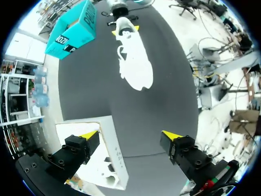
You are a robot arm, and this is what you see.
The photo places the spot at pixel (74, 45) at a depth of 32.4 centimeters.
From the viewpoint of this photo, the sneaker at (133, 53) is 25.0 centimeters away.
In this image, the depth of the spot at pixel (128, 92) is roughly 32.7 centimeters.
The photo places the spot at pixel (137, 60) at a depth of 25.3 centimeters.
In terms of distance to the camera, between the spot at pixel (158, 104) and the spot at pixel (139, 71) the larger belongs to the spot at pixel (158, 104).
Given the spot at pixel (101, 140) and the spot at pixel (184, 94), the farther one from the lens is the spot at pixel (184, 94).
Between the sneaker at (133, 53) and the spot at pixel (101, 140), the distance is 30.0 centimeters.
